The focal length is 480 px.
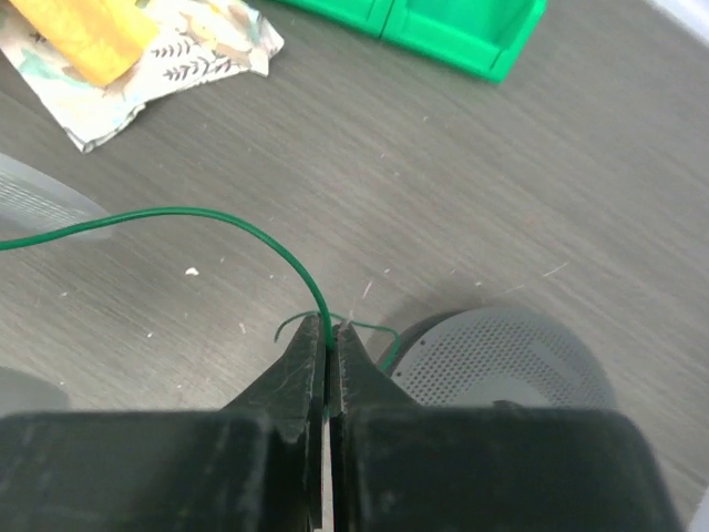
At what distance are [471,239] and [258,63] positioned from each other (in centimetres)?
25.4

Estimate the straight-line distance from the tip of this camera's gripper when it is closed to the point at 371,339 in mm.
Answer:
284

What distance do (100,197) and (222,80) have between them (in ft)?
0.496

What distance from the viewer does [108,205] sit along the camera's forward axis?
40.4 cm

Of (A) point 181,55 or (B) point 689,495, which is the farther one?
(B) point 689,495

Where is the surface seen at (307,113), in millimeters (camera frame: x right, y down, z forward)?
(-44, -141, 445)

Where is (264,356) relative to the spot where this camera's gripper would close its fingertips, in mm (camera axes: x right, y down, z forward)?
(-70, 58, 261)

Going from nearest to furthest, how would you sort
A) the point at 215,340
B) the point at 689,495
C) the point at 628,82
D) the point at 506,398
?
the point at 506,398 → the point at 215,340 → the point at 689,495 → the point at 628,82

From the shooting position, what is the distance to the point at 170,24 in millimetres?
425

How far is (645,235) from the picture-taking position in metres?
0.488

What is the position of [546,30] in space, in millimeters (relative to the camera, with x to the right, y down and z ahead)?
(198, -243, 501)

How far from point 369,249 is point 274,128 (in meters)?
0.142

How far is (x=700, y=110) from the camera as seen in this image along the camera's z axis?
520mm

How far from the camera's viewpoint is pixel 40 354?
0.380 m

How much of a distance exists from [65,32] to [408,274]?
335 millimetres

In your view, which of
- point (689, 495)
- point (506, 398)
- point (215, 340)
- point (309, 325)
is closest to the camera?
point (309, 325)

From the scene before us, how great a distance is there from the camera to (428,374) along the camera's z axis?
365 mm

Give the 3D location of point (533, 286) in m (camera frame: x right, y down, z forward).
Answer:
(0.170, 0.020, 0.461)

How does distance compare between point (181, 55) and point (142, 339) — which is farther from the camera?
point (181, 55)

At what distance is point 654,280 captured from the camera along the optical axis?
48.3 cm

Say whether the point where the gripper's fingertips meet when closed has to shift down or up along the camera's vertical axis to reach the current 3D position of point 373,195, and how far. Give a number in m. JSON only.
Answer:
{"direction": "up", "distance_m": 0.085}

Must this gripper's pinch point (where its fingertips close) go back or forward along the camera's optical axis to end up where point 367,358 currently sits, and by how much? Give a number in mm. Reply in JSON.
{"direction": "back", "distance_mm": 41}

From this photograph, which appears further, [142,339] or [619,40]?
[619,40]

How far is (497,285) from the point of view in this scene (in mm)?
455

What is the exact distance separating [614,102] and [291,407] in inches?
21.36

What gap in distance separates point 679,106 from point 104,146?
57.6 cm

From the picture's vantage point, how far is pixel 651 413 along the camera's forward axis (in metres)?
0.465
